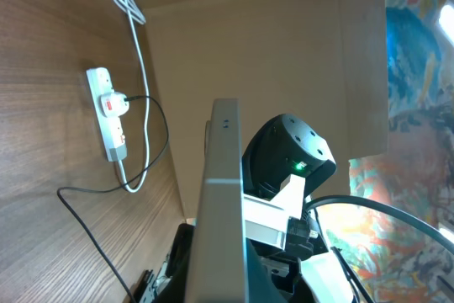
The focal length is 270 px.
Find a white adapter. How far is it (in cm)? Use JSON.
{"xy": [101, 85], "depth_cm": 57.7}
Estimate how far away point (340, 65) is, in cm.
89.2
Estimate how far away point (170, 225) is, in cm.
93.3
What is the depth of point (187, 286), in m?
0.061
